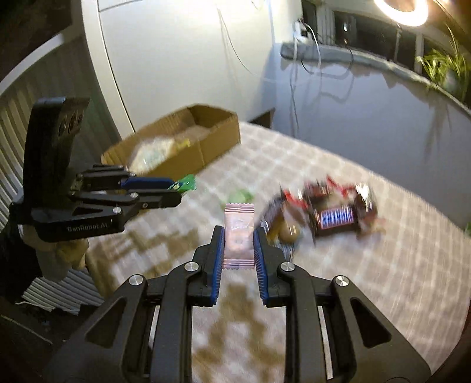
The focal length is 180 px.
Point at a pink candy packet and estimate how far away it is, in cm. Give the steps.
Location: (239, 235)
Opposite edges: (238, 202), (238, 268)
Apparent span = 268 − 202 = 66 px
Physical span ≈ 5.0 cm
Depth = focal length × physical span ÷ apparent span = 180 × 5.0 ÷ 66 = 13.6 cm
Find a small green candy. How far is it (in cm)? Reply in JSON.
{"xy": [240, 195], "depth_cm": 27.5}
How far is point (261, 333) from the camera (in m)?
0.139
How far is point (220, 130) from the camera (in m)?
0.311
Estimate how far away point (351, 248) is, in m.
0.190
